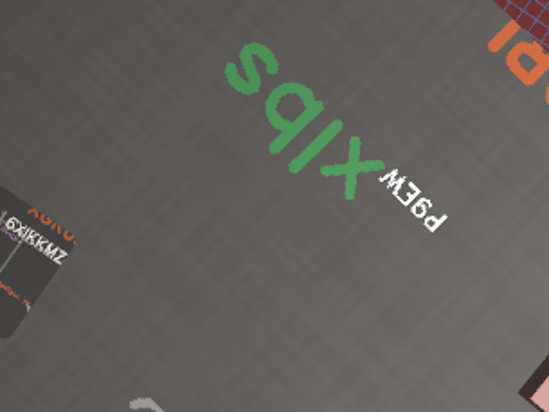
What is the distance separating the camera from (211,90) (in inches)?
13.04

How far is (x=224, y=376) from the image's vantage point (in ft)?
1.037

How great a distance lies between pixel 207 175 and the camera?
0.327 meters

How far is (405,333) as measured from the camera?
0.315 meters

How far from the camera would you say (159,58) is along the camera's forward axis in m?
0.334

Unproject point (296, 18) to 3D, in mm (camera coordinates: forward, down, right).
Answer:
(334, -84, 10)

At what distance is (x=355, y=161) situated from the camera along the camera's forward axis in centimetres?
32.5

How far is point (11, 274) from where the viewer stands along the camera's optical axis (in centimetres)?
32.4

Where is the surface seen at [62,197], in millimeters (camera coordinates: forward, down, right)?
(328, -4, -94)

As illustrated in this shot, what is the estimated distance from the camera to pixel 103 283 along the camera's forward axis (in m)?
0.323

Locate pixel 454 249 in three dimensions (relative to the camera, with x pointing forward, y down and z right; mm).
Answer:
(319, 19, 79)

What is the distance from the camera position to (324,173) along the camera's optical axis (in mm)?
325
